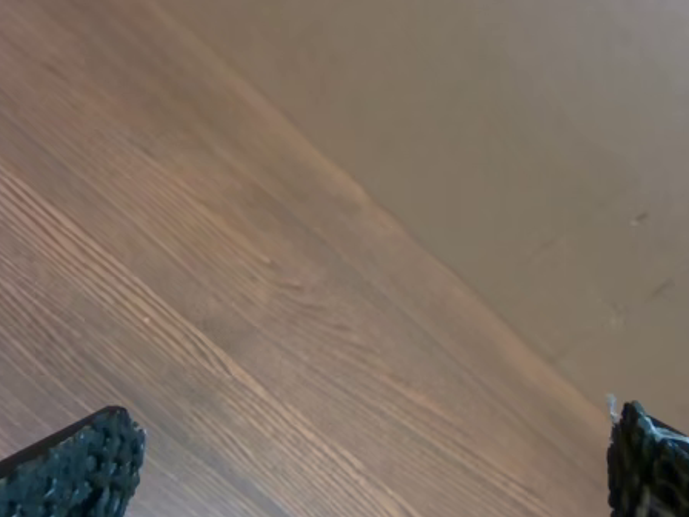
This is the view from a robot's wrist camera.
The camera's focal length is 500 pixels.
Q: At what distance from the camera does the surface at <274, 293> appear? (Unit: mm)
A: It's about 473 mm away.
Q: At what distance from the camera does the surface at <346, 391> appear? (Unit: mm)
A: It's about 447 mm away.
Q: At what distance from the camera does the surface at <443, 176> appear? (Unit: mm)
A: It's about 668 mm away.
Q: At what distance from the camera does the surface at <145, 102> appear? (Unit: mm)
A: It's about 535 mm away.
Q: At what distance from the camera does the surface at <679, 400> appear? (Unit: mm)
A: It's about 692 mm away.
